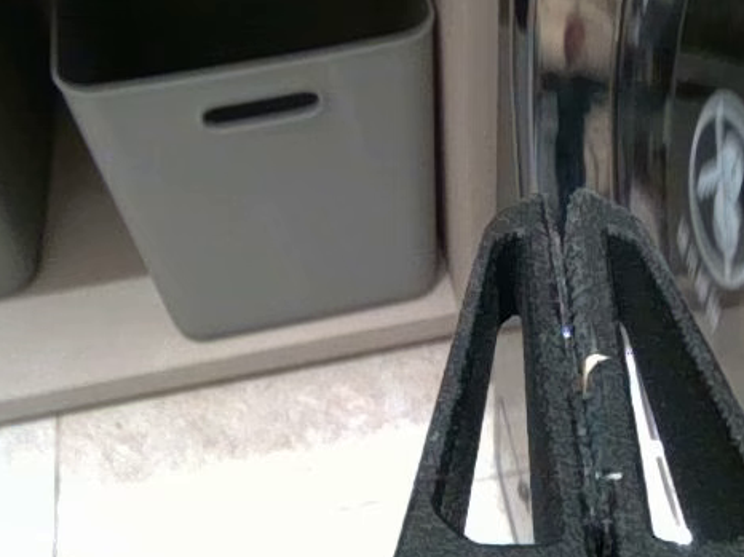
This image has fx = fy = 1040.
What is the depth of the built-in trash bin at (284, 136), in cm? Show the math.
True span ≈ 23.6 cm
Edge pixels: (99, 165), (433, 114)
Span in pixels = √((433 − 99)² + (165 − 114)²) = 338 px
Depth = focal length × true span / span in pixels = 1040 × 23.6 / 338 = 72.6 cm
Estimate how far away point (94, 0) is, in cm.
79.8
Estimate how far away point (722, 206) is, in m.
0.304
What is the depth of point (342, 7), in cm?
89.7
